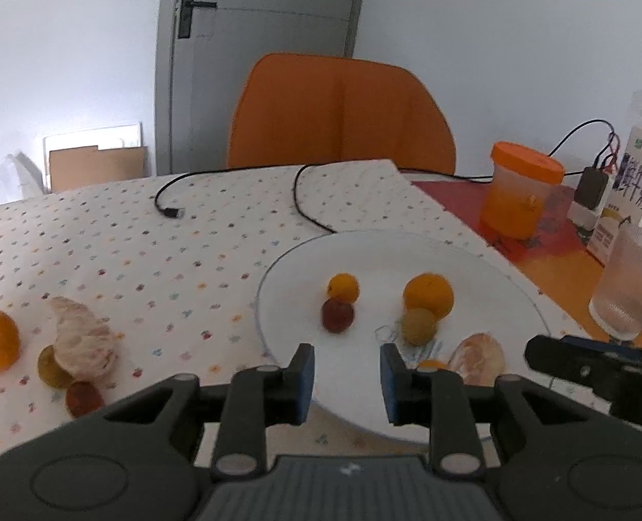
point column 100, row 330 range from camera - 0.224 m.
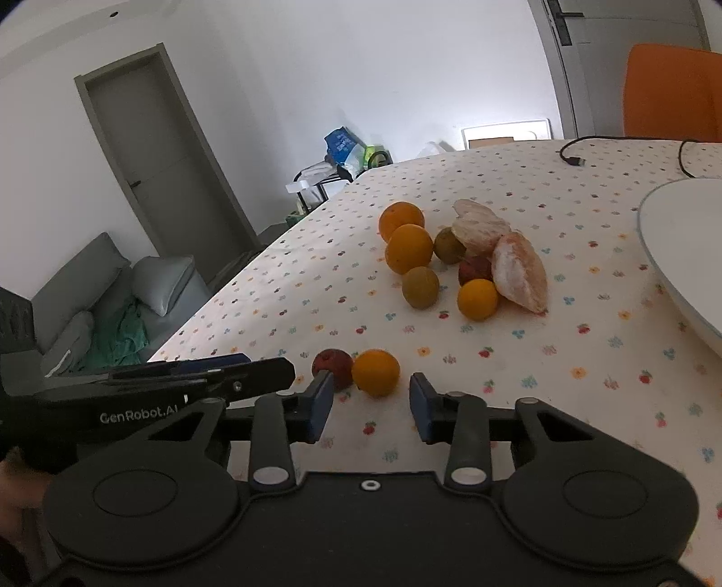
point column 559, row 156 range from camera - 0.360 m.
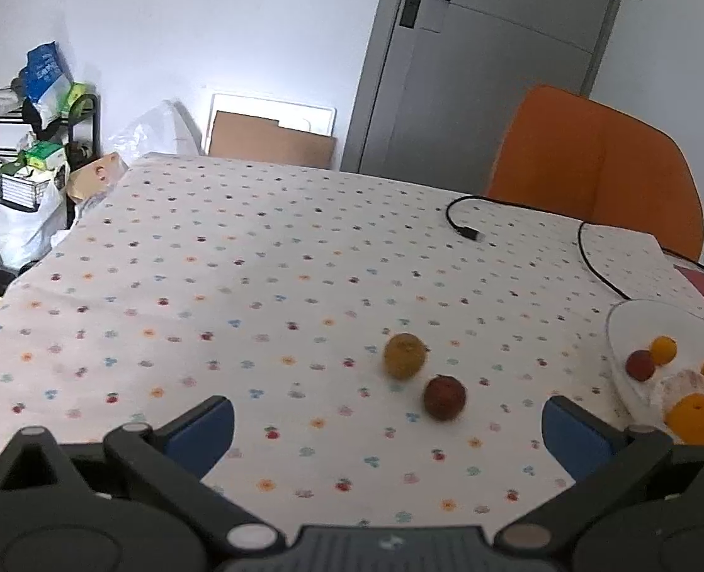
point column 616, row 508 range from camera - 0.063 m.
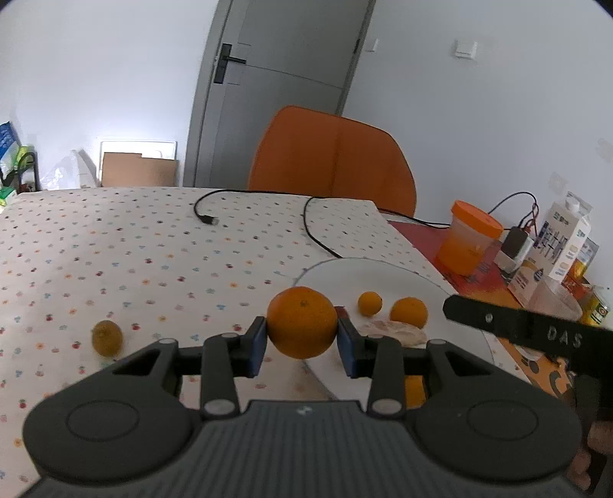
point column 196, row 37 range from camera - 1.102 m.
